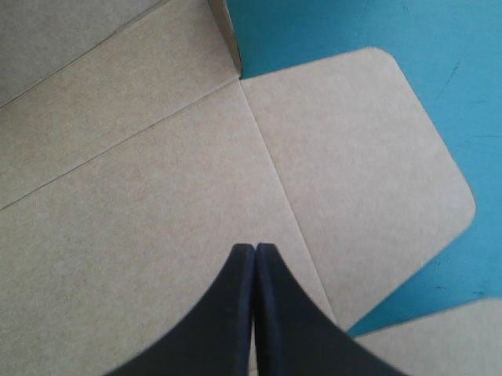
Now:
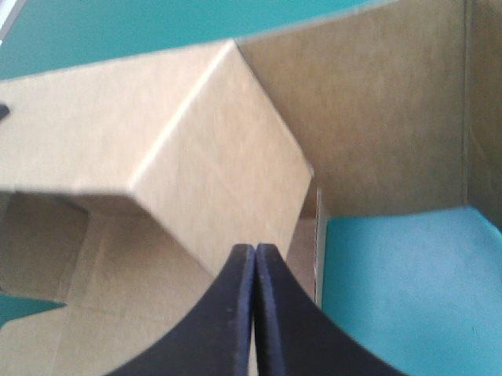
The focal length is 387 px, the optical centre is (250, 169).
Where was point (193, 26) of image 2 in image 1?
out of view
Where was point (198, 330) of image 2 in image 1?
on the gripper
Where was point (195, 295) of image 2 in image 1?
[116, 71]
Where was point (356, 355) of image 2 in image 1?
on the gripper
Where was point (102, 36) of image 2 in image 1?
out of view
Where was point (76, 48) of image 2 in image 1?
out of view
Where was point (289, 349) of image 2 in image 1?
on the gripper
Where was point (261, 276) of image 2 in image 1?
on the gripper
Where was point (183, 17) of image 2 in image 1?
out of view
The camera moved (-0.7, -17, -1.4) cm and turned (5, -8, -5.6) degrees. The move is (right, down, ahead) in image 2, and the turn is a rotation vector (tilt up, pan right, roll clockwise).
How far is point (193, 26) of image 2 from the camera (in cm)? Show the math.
Match in image 1: out of view, so can't triangulate
Depth by eye ≈ 48.2 cm
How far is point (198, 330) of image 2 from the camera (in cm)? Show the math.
Match in image 1: it moves with the camera, so can't triangulate
Depth by eye ≈ 7.3 cm
